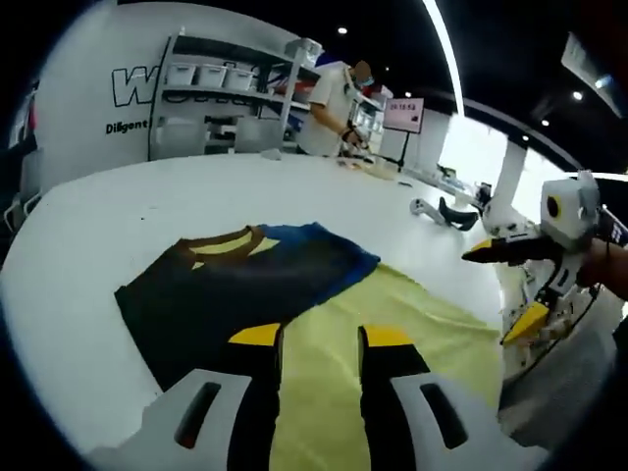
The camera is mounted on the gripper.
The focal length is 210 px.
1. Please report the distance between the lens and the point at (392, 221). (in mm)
529
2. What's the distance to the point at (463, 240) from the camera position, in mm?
540
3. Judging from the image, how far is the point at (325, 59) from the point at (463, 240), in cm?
407
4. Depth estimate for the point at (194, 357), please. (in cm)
13
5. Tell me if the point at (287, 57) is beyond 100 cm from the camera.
Yes
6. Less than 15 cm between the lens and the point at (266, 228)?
No
